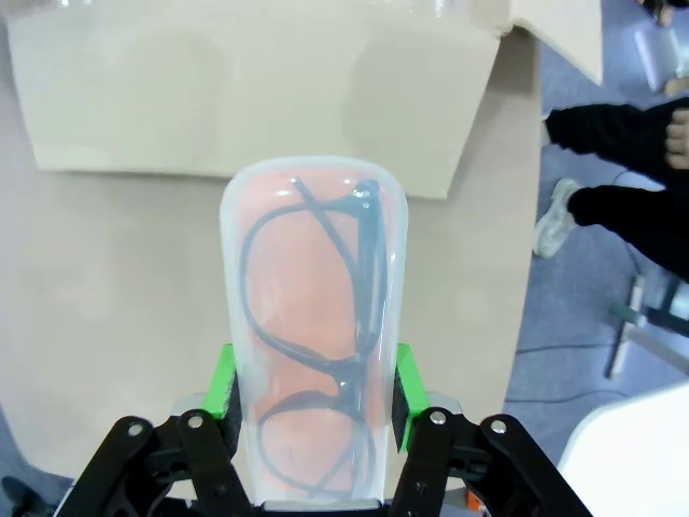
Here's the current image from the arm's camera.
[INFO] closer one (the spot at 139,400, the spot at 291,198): The spot at 291,198.
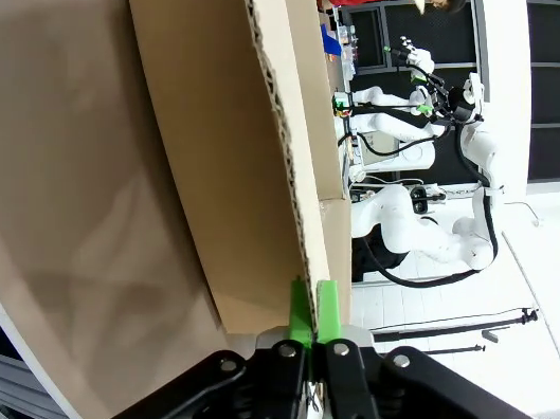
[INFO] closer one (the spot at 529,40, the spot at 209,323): The spot at 209,323.
